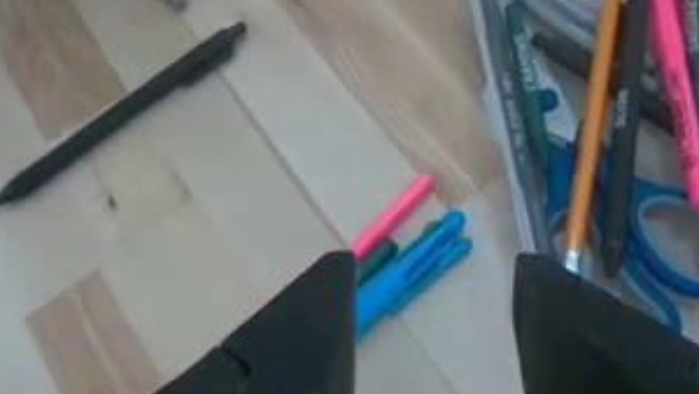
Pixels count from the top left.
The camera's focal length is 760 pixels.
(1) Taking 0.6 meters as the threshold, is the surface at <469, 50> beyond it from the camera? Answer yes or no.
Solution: no
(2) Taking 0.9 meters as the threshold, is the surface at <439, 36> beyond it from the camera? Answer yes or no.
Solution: no
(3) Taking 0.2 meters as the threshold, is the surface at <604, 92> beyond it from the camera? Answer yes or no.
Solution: yes
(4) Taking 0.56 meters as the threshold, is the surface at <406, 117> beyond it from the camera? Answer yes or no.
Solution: no
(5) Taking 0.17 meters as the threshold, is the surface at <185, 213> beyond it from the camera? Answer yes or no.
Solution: yes
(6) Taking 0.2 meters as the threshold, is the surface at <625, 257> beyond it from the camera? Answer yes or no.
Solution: yes
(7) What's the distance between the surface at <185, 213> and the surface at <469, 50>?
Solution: 0.154 meters
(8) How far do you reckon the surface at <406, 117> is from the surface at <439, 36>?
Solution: 0.048 meters
